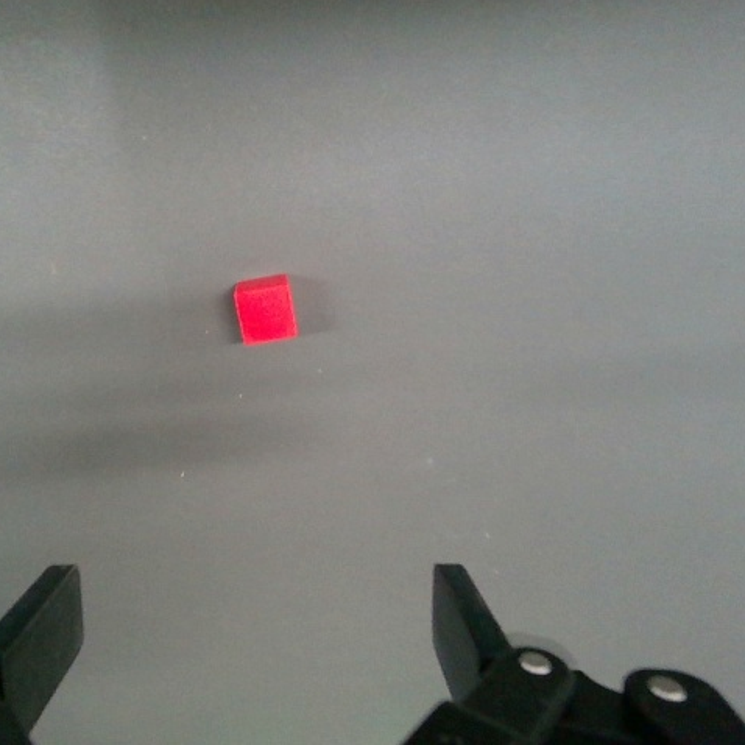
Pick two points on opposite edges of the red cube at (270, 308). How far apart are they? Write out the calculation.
True span ≈ 3.6 cm
Opposite edges: (236, 315), (293, 305)
Span in pixels = √((293 - 236)² + (315 - 305)²) = 58 px
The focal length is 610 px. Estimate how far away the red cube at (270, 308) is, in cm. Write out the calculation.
Depth = focal length · true span / span in pixels = 610 · 3.6 / 58 = 37.9 cm
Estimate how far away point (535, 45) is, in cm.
36.7
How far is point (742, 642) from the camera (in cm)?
52.8
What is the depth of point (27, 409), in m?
0.432
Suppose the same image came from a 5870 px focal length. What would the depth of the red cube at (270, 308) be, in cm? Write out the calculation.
Depth = focal length · true span / span in pixels = 5870 · 3.6 / 58 = 364.3 cm
